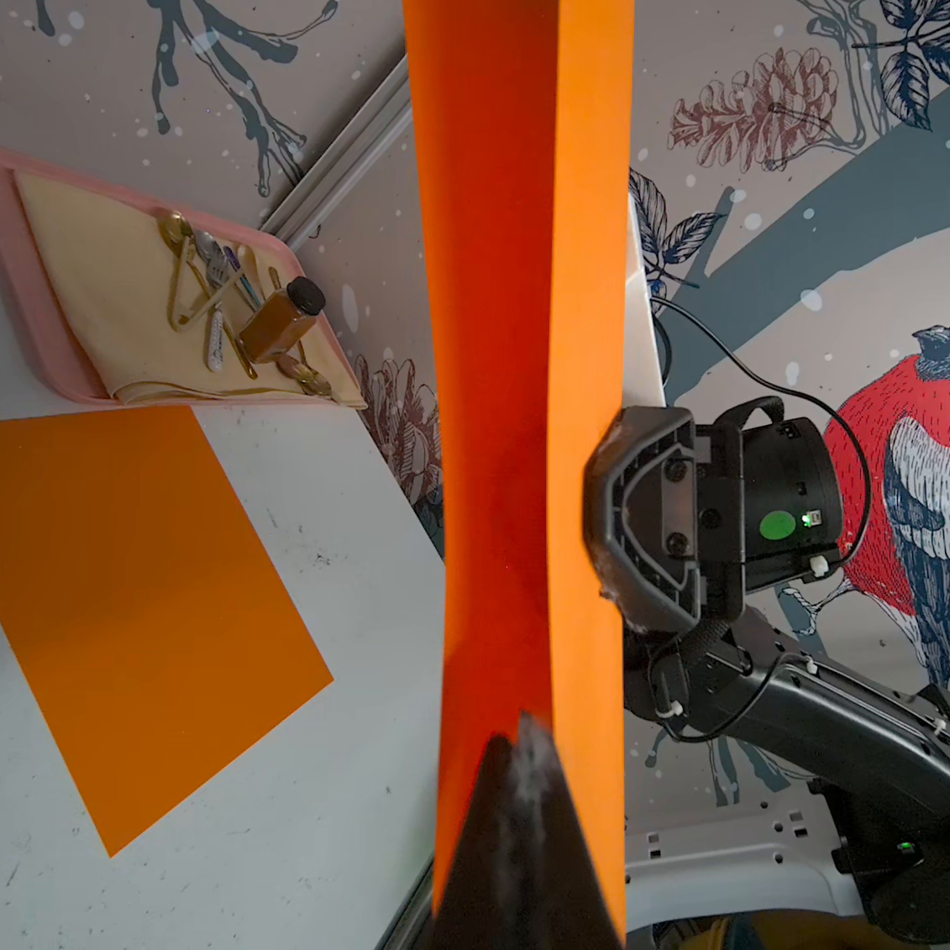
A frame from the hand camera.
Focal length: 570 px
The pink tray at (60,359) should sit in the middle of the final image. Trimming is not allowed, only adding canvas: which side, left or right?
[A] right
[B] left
B
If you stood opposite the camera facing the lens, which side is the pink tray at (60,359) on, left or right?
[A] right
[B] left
A
